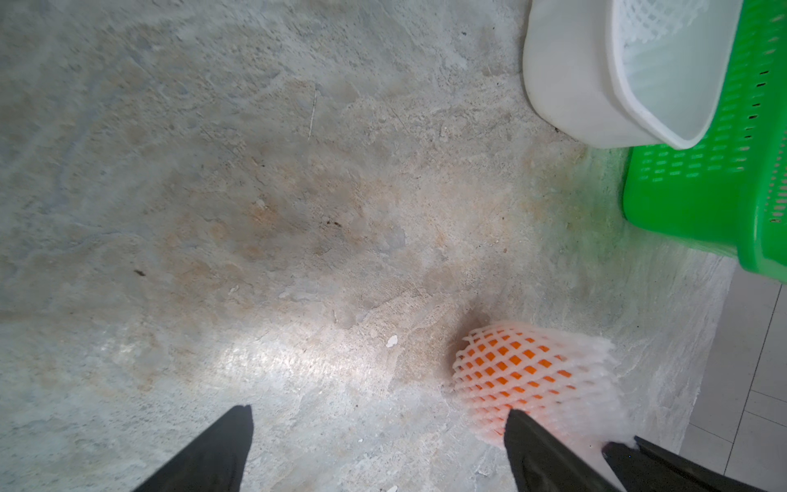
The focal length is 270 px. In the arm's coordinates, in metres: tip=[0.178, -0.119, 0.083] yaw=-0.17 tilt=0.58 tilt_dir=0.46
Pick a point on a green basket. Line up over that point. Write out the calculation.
Green basket: at (706, 195)
Where the gripper would land: (323, 335)
Gap right in the picture ≈ 0.302 m
Gap up in the picture ≈ 0.079 m
Picture right, in the arm's axes = (cos(yaw), sin(yaw)) = (cos(-0.17), sin(-0.17)) = (0.986, -0.169)
Picture up, in the arm's axes = (-sin(yaw), cos(yaw)) = (0.169, 0.986)
Move = gap right · picture right + gap up · picture up = 0.302 · (0.986, -0.169) + 0.079 · (0.169, 0.986) = (0.311, 0.027) m
Goal = tip + move = (0.178, -0.119) + (0.311, 0.027) = (0.489, -0.092) m
Distance to move = √(0.311² + 0.027²) = 0.312 m
Lined up to begin with (within 0.02 m)? 0.312 ≥ 0.02, so no
